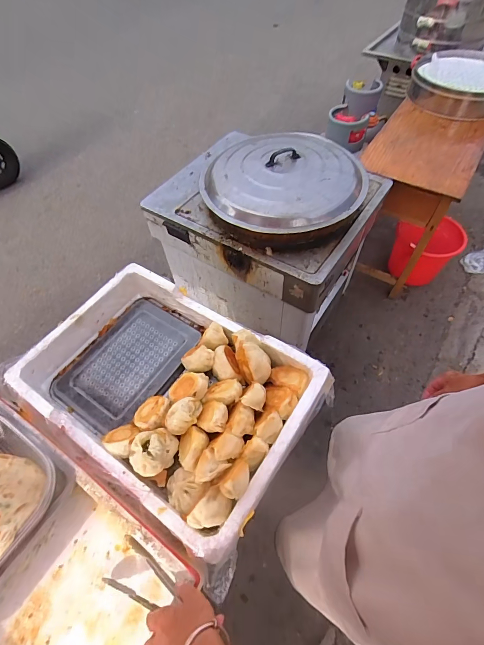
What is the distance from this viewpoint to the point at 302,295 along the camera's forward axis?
1052 millimetres

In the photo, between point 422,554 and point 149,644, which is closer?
point 422,554

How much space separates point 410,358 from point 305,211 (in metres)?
1.00

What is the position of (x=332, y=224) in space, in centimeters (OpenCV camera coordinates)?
(28.0, -30.0, 100.4)

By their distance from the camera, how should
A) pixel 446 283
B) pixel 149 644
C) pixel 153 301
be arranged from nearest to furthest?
1. pixel 149 644
2. pixel 153 301
3. pixel 446 283

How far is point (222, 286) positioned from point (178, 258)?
24.0 cm

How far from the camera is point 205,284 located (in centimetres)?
140.4

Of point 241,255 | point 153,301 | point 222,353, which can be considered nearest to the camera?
point 222,353

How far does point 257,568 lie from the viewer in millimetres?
1155

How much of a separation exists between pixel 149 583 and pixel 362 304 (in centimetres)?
156.3

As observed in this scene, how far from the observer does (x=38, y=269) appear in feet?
6.87

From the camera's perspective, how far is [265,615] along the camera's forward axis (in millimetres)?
1087

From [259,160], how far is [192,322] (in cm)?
70.4

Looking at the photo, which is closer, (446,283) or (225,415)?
(225,415)

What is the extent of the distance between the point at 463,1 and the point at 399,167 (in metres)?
1.38

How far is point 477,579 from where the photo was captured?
0.20 metres

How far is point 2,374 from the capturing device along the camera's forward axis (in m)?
0.71

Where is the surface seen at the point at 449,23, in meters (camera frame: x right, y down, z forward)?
(1.198, -1.724, 1.883)

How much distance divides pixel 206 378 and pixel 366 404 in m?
1.02

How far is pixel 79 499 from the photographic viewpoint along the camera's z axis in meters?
0.67

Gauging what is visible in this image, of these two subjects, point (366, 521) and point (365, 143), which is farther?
point (365, 143)

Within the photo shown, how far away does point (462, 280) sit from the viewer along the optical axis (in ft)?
6.25

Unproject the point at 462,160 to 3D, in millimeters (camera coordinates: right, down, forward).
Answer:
(896, -660, 1327)
